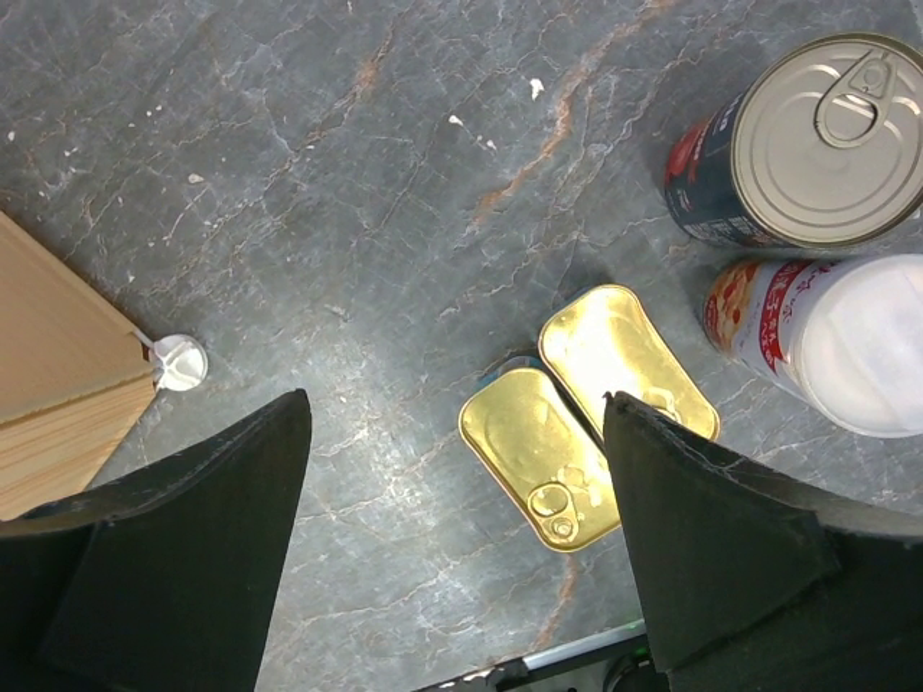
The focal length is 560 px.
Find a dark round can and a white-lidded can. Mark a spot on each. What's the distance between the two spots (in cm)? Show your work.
Dark round can: pixel (809, 162), depth ≈ 20.4 cm
White-lidded can: pixel (828, 327), depth ≈ 19.7 cm
Gap across the image ≈ 6.1 cm
Depth gap = 20.4 − 19.7 = 0.7 cm
Total distance = √(gap across the image² + depth gap²) = √(6.1² + 0.7²) = 6.1 cm
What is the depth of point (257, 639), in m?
0.112
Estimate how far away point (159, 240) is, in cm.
34.8
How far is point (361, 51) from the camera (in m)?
0.315
